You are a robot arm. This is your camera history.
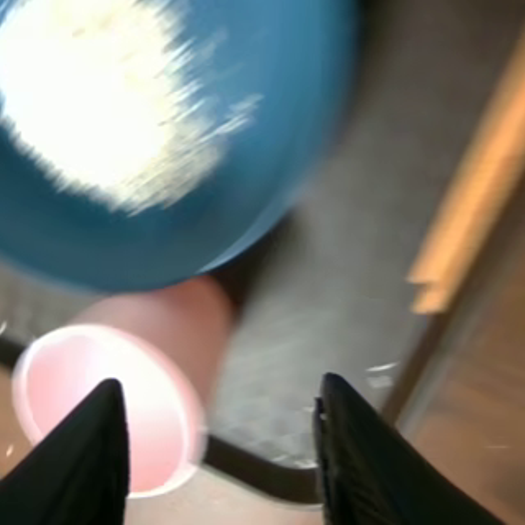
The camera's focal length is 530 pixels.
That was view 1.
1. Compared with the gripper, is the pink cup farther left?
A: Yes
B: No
A
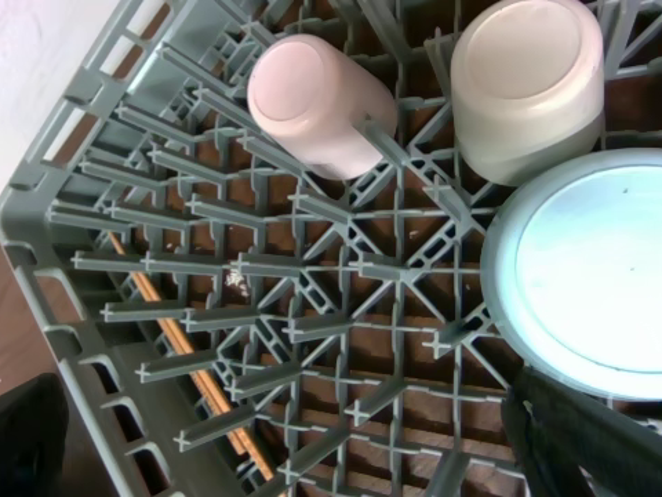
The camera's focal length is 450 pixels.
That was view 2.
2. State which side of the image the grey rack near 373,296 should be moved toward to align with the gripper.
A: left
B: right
A
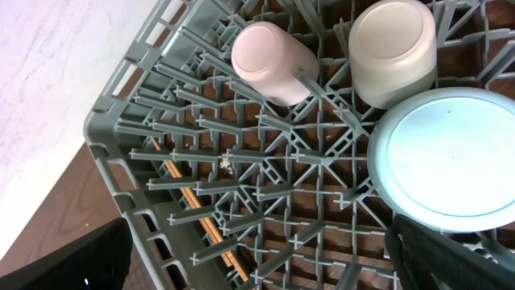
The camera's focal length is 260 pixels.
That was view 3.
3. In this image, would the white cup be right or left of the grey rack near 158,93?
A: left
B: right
B
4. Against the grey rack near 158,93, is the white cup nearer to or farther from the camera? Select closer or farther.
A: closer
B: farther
A
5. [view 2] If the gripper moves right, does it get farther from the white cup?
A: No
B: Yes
A
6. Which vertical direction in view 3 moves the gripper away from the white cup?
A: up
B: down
B
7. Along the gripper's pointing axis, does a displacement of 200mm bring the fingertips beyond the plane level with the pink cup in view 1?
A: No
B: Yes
B
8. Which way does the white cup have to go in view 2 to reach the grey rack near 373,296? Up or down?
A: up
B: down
B
